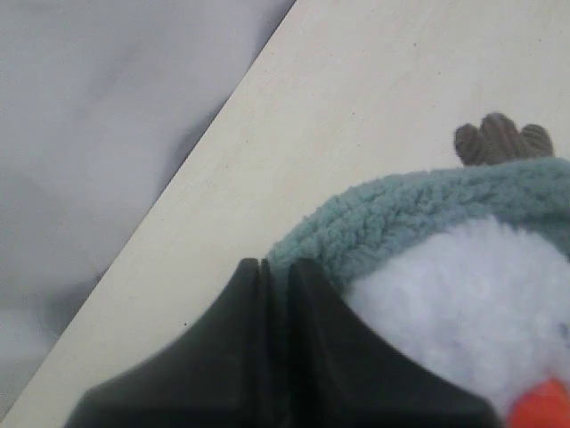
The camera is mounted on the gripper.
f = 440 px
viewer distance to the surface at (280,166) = 394mm
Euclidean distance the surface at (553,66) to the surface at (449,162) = 105mm
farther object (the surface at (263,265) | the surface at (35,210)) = the surface at (35,210)
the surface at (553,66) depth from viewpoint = 329mm
